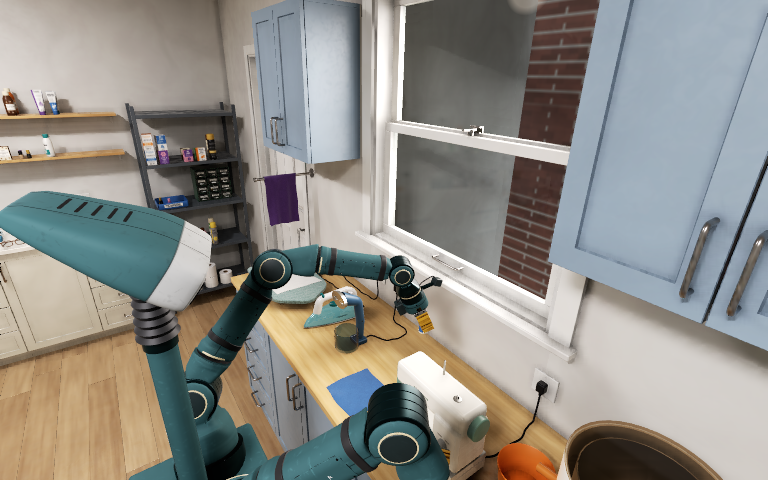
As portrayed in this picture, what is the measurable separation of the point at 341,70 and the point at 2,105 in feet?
8.465

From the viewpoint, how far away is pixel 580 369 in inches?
44.84

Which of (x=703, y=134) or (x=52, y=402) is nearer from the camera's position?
(x=703, y=134)

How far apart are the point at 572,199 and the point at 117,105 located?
3.414 metres

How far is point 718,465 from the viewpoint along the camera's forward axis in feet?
2.945

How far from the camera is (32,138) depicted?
2772mm

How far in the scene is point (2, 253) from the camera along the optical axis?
8.138 feet

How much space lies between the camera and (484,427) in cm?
100.3

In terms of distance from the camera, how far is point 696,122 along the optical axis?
0.583 metres

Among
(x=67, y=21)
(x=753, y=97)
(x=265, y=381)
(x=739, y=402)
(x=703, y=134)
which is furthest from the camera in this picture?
(x=67, y=21)

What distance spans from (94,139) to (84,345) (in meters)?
1.566

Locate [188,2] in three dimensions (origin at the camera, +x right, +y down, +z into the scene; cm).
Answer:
(-151.9, -184.5, 303.9)

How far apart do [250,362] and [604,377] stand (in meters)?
1.914

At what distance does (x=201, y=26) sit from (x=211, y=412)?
10.595 feet

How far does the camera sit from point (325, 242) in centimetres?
240.9

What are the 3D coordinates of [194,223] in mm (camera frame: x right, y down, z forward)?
(-1741, -152, 3595)

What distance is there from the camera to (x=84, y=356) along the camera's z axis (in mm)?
2850

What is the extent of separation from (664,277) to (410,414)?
1.585 ft

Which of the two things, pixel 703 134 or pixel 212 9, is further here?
pixel 212 9

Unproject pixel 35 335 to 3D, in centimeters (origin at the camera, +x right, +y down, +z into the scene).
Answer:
(-244.6, 67.0, 274.6)

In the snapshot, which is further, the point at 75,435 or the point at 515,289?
the point at 75,435

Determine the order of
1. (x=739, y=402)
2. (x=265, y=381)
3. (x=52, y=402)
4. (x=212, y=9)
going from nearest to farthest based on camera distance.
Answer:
(x=739, y=402) < (x=265, y=381) < (x=52, y=402) < (x=212, y=9)

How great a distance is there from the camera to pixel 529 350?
1.279m
